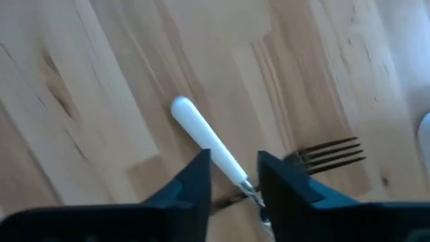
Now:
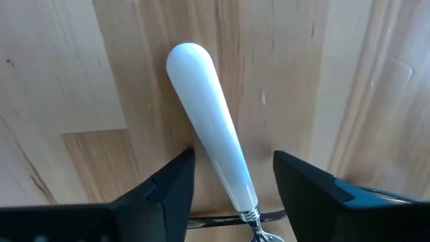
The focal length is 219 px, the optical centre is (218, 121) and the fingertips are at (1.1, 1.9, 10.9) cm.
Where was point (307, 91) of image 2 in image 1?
[246, 102]
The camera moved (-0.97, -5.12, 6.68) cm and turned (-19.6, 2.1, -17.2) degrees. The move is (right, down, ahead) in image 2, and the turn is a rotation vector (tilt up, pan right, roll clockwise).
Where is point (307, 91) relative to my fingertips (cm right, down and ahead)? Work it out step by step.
Same point in image 1: (246, 102)
Lens distortion: small
With the camera's turn undone = (246, 102) rotated by (19.6, -2.1, 17.2) degrees = (257, 32)
Parallax in y = 32 − 91 = -59 px
Pixels from centre = 32 − 121 = -89 px
Depth = (focal length × move down − pixels from centre × move ahead) ÷ parallax = (219 × (-5.12) − (-89) × 6.68) ÷ (-59) = (-1121.28 − (-594.52)) ÷ (-59) = -526.76 ÷ (-59) = 8.9 cm
Right of the camera = (x − centre x) × depth ÷ focal length = (307 − 218) × 8.9 ÷ 219 = 3.6 cm
Down from the camera = (y − centre y) × depth ÷ focal length = (91 − 121) × 8.9 ÷ 219 = -1.2 cm
From the fingertips = (right, down, depth) − fingertips = (3.6, -1.2, 8.9) − (1.1, 1.9, 10.9) = (2.5, -3.1, -2.0) cm
Between the fingers? no
